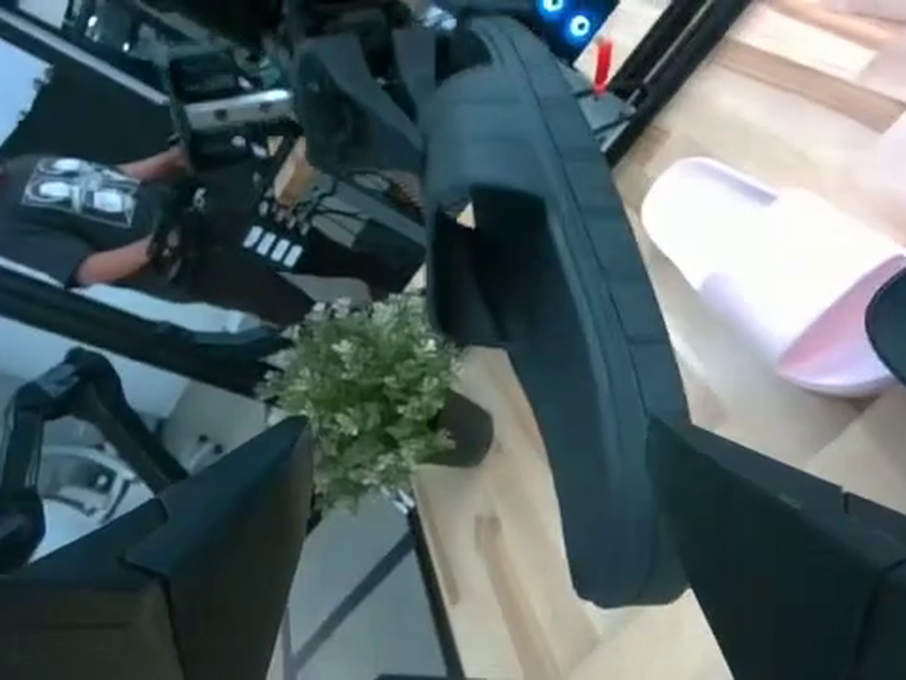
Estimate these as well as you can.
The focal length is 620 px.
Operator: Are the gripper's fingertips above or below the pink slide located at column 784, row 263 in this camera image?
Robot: Below
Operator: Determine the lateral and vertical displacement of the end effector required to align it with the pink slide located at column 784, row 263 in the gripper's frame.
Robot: Right 20.2cm / down 3.4cm
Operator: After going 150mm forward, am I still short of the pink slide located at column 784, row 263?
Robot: Yep
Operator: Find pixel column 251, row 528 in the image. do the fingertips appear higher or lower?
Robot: Higher
